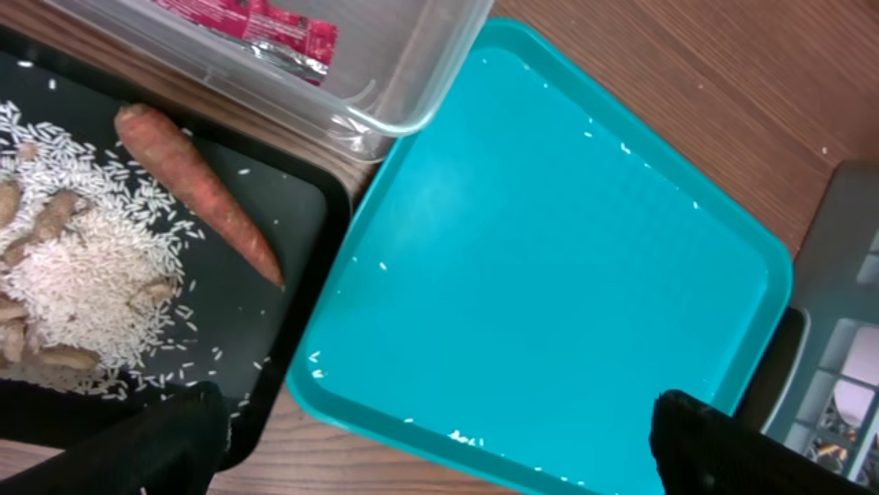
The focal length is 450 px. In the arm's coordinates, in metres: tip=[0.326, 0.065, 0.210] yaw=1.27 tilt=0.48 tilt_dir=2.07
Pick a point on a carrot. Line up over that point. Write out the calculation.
Carrot: at (160, 146)
Going straight down, the gripper lands at: (332, 264)
Error right in the image ≈ -0.090 m
Error up in the image ≈ 0.070 m
Image right, in the arm's axes = (cos(yaw), sin(yaw)) = (cos(1.27), sin(1.27)) = (0.296, 0.955)
Image up, in the arm's axes = (-sin(yaw), cos(yaw)) = (-0.955, 0.296)
Move = error right × image right + error up × image up = -0.090 × (0.296, 0.955) + 0.070 × (-0.955, 0.296) = (-0.093, -0.065) m
Goal = tip + move = (0.326, 0.065) + (-0.093, -0.065) = (0.233, 0.000) m
Length of the move = √((-0.093)² + (-0.065)²) = 0.113 m
Lined up already (within 0.02 m)? 0.113 ≥ 0.02, so no
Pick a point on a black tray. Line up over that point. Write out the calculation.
Black tray: at (291, 193)
Going straight down, the gripper lands at: (332, 264)
Error right in the image ≈ -0.024 m
Error up in the image ≈ 0.046 m
Image right, in the arm's axes = (cos(yaw), sin(yaw)) = (cos(1.27), sin(1.27)) = (0.296, 0.955)
Image up, in the arm's axes = (-sin(yaw), cos(yaw)) = (-0.955, 0.296)
Move = error right × image right + error up × image up = -0.024 × (0.296, 0.955) + 0.046 × (-0.955, 0.296) = (-0.051, -0.009) m
Goal = tip + move = (0.326, 0.065) + (-0.051, -0.009) = (0.275, 0.056) m
Length of the move = √((-0.051)² + (-0.009)²) = 0.052 m
Lined up already (within 0.02 m)? 0.052 ≥ 0.02, so no
